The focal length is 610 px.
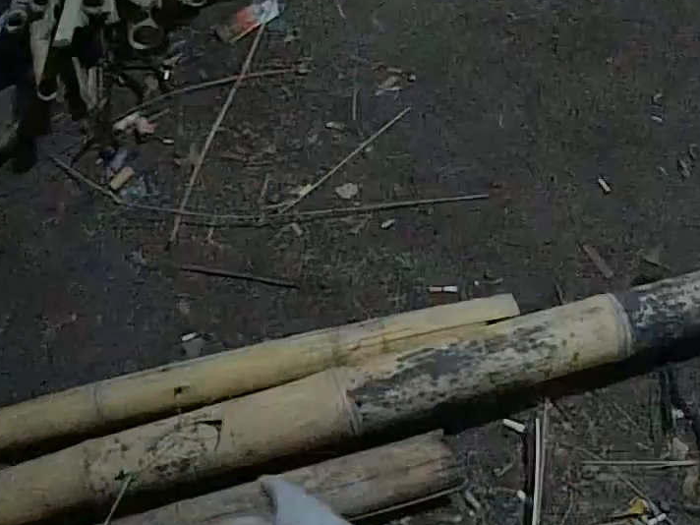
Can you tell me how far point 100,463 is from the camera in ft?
2.426

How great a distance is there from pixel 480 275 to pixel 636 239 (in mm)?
266

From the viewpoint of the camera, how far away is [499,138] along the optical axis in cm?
104.2

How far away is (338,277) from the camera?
3.119 feet

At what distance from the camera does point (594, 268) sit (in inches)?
34.87

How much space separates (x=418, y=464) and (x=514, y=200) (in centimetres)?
47.4

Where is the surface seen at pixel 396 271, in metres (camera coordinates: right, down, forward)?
(0.072, 0.014, 0.939)

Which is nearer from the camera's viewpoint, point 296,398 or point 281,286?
point 296,398

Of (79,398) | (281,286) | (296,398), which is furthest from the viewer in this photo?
(281,286)

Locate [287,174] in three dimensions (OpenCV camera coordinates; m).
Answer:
(-0.112, -0.158, 1.075)

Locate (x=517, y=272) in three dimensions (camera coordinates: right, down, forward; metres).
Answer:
(0.254, 0.013, 0.903)

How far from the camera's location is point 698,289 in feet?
2.462

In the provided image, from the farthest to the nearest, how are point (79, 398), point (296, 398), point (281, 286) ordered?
point (281, 286), point (79, 398), point (296, 398)

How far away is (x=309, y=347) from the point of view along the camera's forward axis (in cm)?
83.4

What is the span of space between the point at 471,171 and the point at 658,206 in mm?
323

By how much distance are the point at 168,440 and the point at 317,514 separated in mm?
348

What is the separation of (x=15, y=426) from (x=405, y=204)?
719mm

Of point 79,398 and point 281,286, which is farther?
point 281,286

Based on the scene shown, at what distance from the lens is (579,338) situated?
74.1cm

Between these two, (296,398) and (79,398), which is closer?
(296,398)

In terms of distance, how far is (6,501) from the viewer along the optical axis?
722 millimetres

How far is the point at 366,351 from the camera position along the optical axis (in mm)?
814

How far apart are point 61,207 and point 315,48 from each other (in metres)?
0.608
